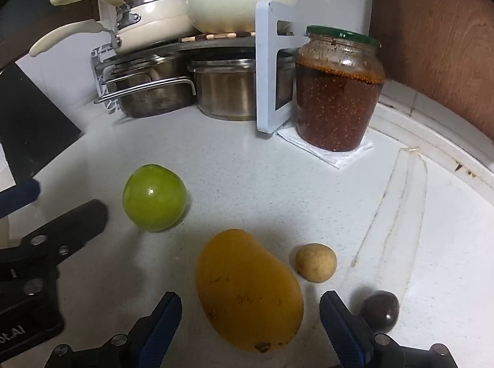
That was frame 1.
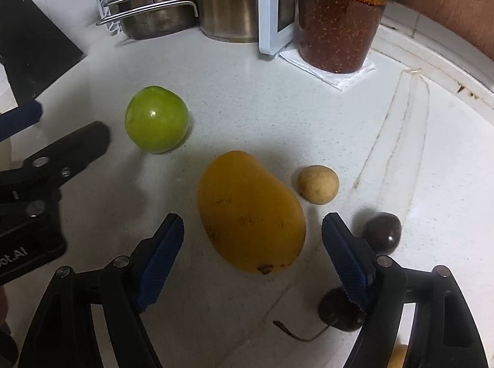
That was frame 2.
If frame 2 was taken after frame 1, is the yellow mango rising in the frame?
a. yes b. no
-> a. yes
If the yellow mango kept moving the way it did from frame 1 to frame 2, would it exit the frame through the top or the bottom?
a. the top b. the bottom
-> a. the top
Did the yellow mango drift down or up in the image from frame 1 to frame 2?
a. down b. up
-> b. up
